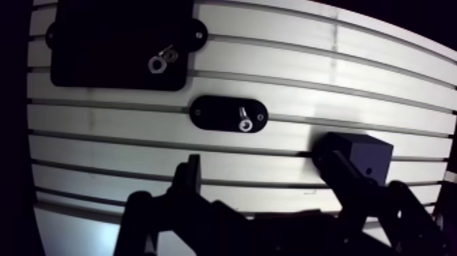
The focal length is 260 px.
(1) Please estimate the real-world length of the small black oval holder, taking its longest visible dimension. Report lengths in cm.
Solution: 10.7 centimeters.
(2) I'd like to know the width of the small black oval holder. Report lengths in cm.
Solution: 4.4 centimeters.
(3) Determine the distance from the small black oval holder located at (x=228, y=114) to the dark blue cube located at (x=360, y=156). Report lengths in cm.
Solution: 18.4 centimeters.
